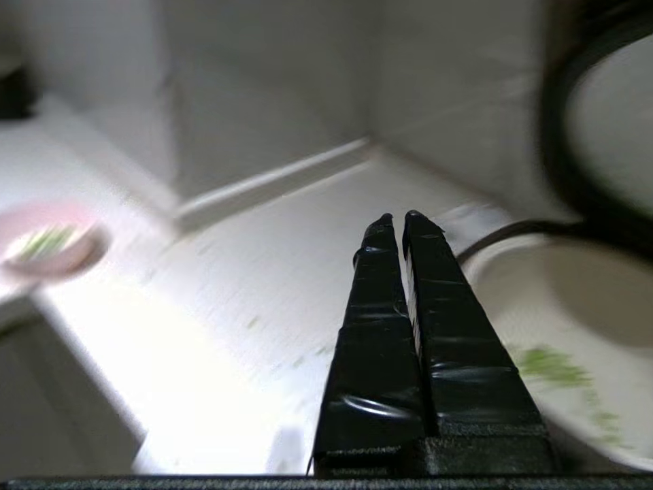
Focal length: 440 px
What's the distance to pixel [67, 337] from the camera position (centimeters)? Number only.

50.5

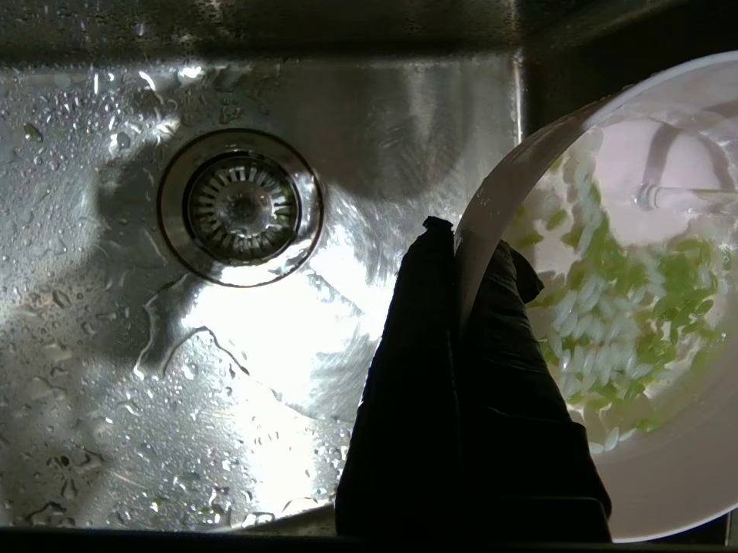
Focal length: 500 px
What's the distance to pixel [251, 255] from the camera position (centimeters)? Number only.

38.8

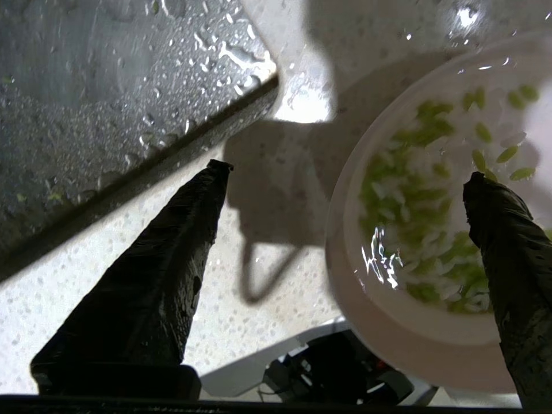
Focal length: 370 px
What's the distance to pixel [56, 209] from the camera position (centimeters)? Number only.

42.0

